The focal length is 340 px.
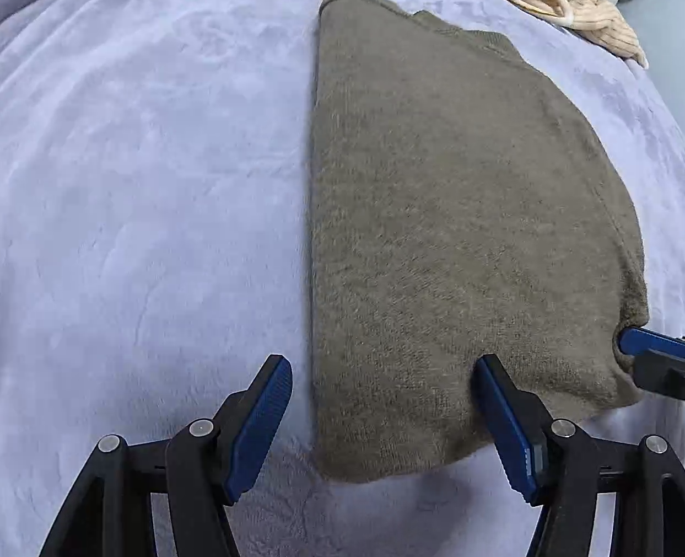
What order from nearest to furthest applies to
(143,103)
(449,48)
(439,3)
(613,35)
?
1. (143,103)
2. (449,48)
3. (439,3)
4. (613,35)

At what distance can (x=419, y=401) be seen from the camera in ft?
0.364

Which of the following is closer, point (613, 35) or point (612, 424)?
point (612, 424)

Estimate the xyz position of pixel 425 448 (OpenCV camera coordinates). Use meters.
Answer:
(0.029, 0.062, 0.110)

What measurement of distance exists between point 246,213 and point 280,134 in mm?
48

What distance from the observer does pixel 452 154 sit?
0.144 metres

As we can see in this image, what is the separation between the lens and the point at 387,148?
0.456 ft

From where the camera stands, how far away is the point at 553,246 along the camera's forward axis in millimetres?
141

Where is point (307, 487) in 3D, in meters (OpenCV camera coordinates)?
(-0.015, 0.078, 0.110)

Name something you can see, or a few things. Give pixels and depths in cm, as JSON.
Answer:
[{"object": "blanket", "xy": [120, 183], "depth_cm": 12.8}]

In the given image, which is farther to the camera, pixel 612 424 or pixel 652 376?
pixel 612 424

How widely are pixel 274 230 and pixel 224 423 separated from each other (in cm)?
8.5

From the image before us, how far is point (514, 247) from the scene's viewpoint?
136 mm

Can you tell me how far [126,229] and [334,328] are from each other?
0.098 meters

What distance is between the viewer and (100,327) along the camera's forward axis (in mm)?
110

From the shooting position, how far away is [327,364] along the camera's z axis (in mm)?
117

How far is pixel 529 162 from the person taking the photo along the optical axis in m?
0.154

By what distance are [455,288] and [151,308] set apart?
0.119 metres
